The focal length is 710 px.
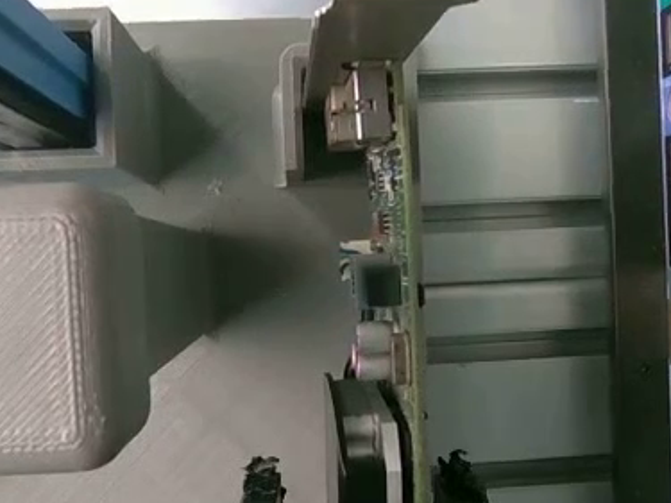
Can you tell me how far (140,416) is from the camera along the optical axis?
2.99 inches

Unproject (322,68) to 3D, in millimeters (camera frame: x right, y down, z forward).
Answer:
(-2, -32, 126)

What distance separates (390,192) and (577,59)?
112mm

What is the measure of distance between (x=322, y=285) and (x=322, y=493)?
2.45 inches

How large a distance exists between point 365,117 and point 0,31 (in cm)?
6.5

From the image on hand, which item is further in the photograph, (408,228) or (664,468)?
(664,468)

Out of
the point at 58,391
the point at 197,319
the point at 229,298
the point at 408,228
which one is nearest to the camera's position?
the point at 58,391

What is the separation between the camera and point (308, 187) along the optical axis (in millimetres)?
208

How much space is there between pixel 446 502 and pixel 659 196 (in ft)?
0.375

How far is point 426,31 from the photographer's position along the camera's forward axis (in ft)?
0.345

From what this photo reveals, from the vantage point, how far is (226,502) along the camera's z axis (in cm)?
20.6

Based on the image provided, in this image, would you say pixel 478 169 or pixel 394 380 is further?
pixel 478 169

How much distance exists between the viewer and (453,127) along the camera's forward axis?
21.5cm

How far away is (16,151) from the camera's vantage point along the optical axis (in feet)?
0.545

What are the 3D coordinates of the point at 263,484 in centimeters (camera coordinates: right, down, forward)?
(-1.4, 4.7, 14.0)

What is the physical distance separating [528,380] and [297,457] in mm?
74

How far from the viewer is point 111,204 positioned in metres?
0.072

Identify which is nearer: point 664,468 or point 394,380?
point 394,380

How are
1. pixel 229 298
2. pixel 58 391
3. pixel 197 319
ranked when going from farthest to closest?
1. pixel 229 298
2. pixel 197 319
3. pixel 58 391

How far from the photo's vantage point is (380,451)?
0.435 ft

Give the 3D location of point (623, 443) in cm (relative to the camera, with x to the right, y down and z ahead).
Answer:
(8.4, 5.6, 20.2)

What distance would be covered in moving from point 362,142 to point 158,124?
0.094m

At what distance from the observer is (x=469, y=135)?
21.5 cm
